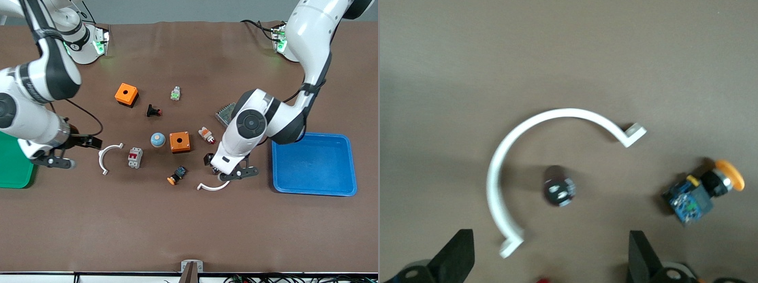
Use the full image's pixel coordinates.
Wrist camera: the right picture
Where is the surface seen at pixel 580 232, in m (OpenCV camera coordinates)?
(0.014, 0.106, 0.305)

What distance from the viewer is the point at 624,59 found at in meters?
0.279

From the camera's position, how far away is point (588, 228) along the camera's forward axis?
1.001ft

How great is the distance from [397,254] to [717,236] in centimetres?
37.7

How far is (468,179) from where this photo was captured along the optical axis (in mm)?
284

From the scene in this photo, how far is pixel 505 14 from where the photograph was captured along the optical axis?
263 millimetres

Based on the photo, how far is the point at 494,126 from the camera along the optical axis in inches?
10.95

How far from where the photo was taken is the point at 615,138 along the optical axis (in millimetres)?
292

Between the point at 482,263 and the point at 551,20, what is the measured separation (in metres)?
0.278

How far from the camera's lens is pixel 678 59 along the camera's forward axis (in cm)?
28.4

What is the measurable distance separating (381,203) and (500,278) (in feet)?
0.513

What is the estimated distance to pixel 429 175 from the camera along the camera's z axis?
28.0 centimetres

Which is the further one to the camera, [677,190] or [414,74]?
[677,190]

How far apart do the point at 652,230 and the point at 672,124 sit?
0.129 m

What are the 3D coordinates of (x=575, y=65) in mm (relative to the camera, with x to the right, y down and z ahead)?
(7, -80, 276)

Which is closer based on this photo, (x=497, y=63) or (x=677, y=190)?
(x=497, y=63)

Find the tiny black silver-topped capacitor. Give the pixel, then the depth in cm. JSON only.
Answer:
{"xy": [558, 185], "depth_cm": 24.6}
